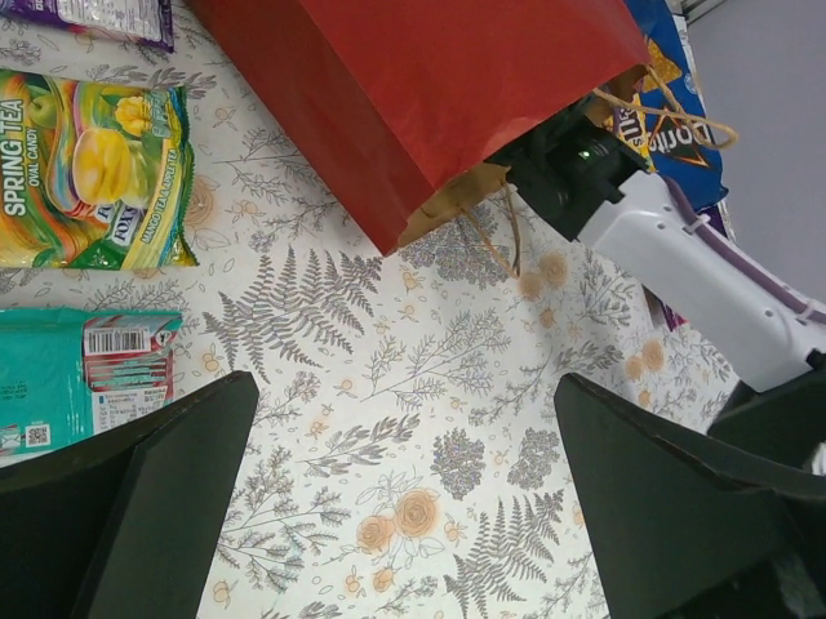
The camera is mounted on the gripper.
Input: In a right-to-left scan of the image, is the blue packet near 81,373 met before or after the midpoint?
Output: After
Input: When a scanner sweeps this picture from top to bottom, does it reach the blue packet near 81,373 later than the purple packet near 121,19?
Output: Yes
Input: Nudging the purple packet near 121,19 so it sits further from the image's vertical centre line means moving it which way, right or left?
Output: Left
